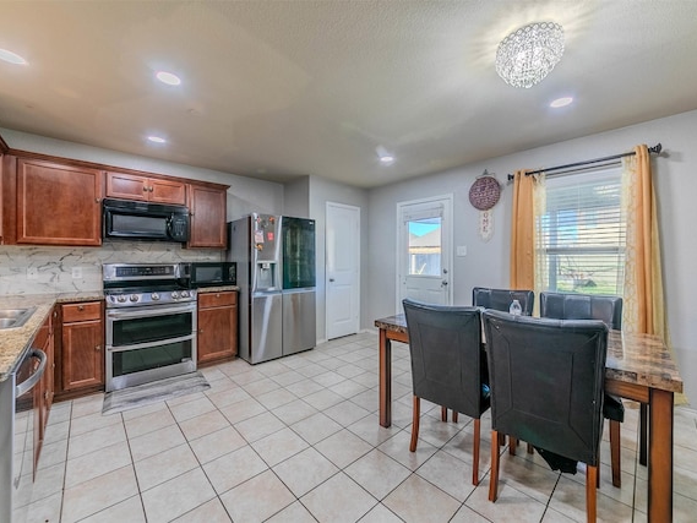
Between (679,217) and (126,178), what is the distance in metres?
5.12

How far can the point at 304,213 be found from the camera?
14.8 feet

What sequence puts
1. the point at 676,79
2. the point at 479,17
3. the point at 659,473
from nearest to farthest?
the point at 659,473, the point at 479,17, the point at 676,79

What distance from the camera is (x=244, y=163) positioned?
12.7 feet

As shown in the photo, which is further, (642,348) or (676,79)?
(676,79)

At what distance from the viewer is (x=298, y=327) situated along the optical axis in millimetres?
4093

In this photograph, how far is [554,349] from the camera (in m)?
1.40

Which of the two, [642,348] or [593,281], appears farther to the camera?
[593,281]

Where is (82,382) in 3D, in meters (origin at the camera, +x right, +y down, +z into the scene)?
(-2.39, 1.09, 2.78)

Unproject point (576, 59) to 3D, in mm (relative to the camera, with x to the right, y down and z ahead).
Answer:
(1349, -1197, 1839)

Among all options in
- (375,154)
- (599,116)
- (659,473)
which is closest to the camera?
(659,473)

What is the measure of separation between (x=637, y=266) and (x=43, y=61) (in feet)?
14.8

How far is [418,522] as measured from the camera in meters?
1.50

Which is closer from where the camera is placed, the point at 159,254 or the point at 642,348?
the point at 642,348

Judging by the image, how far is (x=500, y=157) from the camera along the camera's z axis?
3.59m

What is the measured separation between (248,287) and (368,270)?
7.10 ft

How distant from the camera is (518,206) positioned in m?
3.33

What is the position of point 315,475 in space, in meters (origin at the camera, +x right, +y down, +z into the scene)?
(-0.19, 1.26, 1.83)

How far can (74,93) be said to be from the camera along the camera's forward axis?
2210 millimetres

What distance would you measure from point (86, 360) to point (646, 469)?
4.26 metres

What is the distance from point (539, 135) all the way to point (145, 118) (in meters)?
3.55

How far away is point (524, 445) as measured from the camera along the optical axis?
7.15 ft

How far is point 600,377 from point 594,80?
6.30 feet
